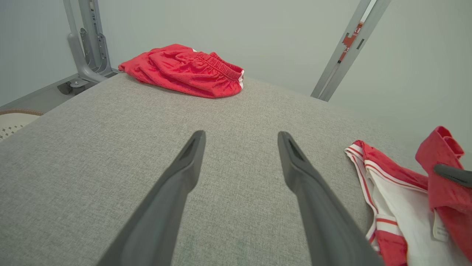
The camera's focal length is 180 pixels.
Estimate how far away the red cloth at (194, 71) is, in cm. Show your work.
Physical span ~ 22.1 cm
Edge pixels: (134, 57), (242, 82)
Span in the image = sqrt((242 - 134)**2 + (82 - 57)**2) = 111 px
Distance from the camera = focal length * physical span / span in the image = 180 * 22.1 / 111 = 35.8 cm
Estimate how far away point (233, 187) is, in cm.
20.5
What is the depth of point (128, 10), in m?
0.718
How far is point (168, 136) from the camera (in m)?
0.241
